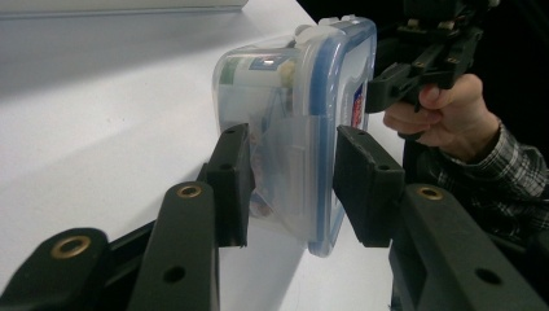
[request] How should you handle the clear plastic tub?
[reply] Grip it firmly but gently so the plastic doesn't flex and the lid stays shut.
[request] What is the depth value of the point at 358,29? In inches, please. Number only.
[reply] 5.3
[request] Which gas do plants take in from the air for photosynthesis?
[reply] Carbon dioxide
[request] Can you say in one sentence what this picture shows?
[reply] Black gripper fingers are on either side of a clear plastic tub with a blue-trimmed lid over a white surface, while a hand in a plaid sleeve holds another black device at the right.
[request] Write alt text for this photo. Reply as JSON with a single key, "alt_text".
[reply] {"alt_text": "A clear plastic container with a blue-edged lid held between black gripper fingers above a white surface, with a person's hand on another black gripper nearby."}
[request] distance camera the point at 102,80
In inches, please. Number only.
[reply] 6.4
